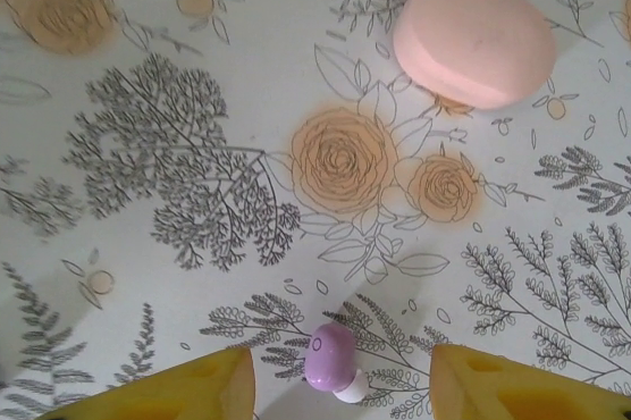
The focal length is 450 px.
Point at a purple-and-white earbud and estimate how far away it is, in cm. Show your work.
Location: (330, 370)
Edges: (306, 374), (354, 359)
Size in the image = sqrt((354 - 306)^2 + (374 - 359)^2) = 50 px
Actual size: about 1.7 cm
Depth = focal length * actual size / size in the image = 450 * 1.7 / 50 = 15.3 cm
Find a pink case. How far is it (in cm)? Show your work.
Location: (472, 41)
Edges: (402, 12), (550, 73)
Size in the image = sqrt((550 - 402)^2 + (73 - 12)^2) = 160 px
Actual size: about 5.9 cm
Depth = focal length * actual size / size in the image = 450 * 5.9 / 160 = 16.6 cm
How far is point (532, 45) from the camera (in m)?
0.160
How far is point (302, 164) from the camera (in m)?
0.161
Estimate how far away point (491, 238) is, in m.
0.175
